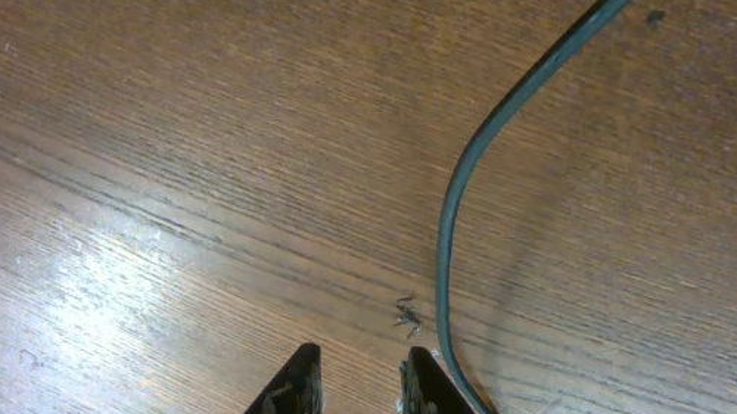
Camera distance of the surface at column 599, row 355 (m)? about 0.17 m
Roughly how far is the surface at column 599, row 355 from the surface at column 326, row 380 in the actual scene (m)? about 0.11 m
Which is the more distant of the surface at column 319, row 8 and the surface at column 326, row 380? the surface at column 326, row 380
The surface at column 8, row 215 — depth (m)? about 0.22 m
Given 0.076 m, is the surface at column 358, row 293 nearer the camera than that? no
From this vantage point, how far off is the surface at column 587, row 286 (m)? about 0.16 m
